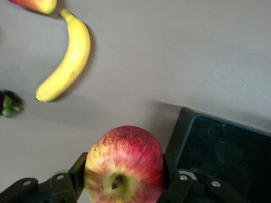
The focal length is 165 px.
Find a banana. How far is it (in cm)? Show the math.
Pixel: (65, 68)
Edges: (55, 99), (78, 19)
Span in pixels = √((78 - 55)² + (99 - 19)²) = 83 px
Real span ≈ 16.6 cm
Depth = focal length × real span / span in pixels = 165 × 16.6 / 83 = 33.0 cm
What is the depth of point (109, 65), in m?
0.345
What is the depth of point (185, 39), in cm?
33.1
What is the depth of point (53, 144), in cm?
38.1
